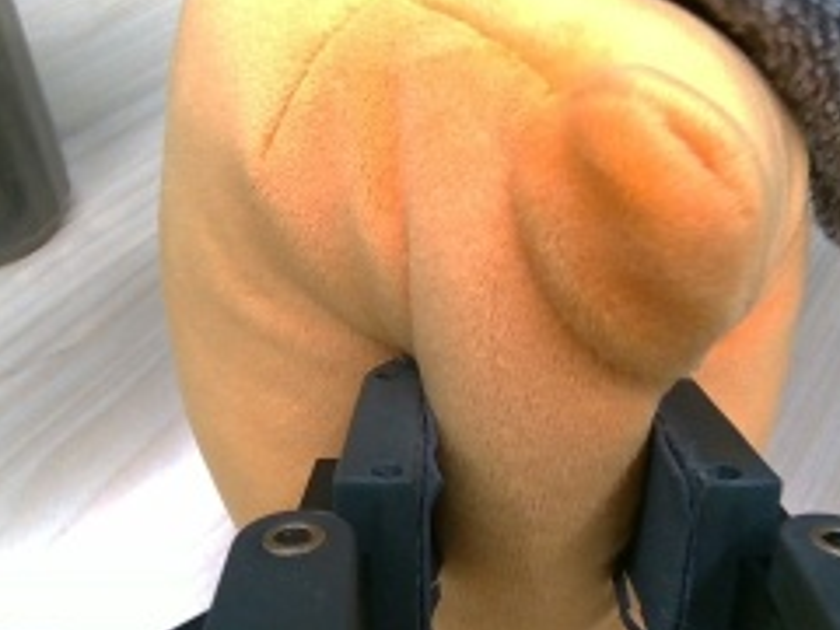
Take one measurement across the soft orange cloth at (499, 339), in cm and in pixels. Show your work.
Real span ≈ 9.6 cm
Edges: (173, 339), (789, 339)
Span in the image = 789 − 173 = 616 px
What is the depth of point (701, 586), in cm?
7.8
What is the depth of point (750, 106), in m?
0.08
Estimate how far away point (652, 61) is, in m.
0.07
